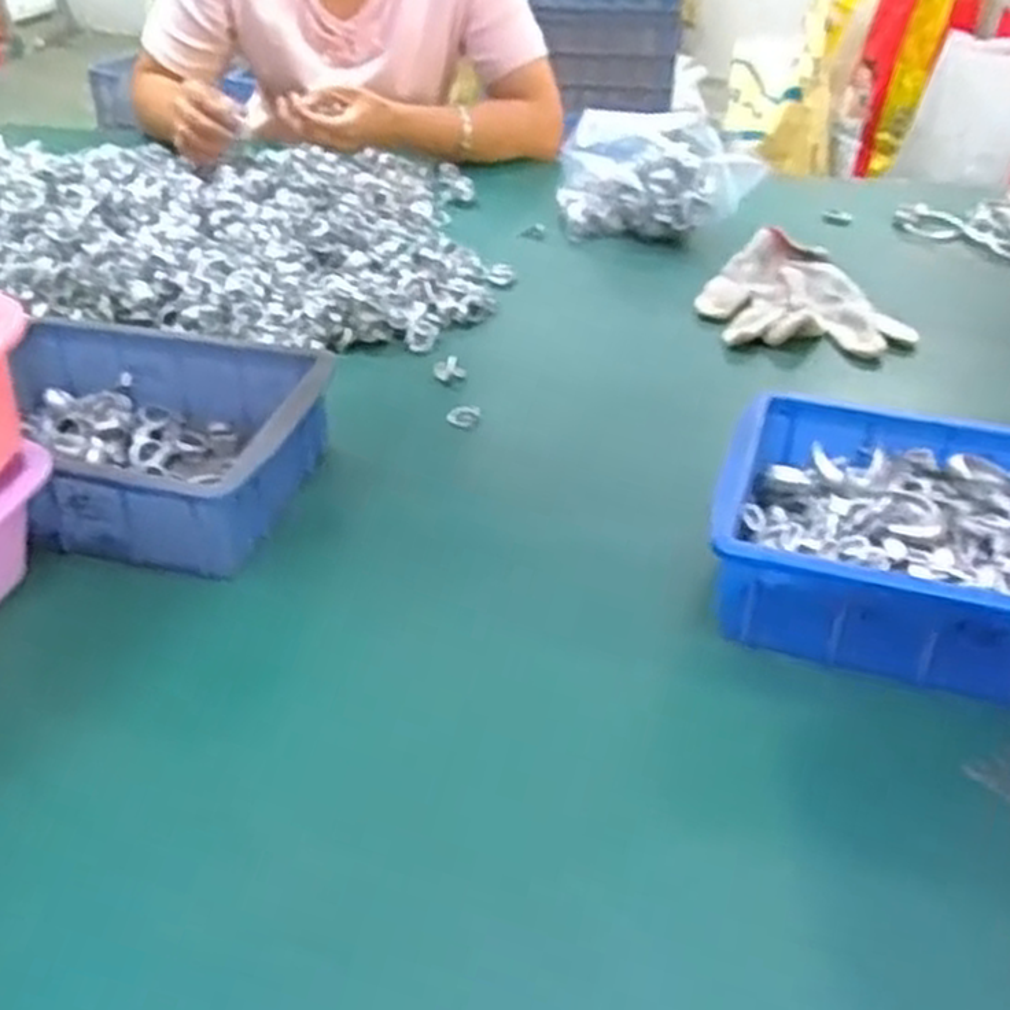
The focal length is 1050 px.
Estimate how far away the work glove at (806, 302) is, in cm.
92.6
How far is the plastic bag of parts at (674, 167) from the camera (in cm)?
106.9
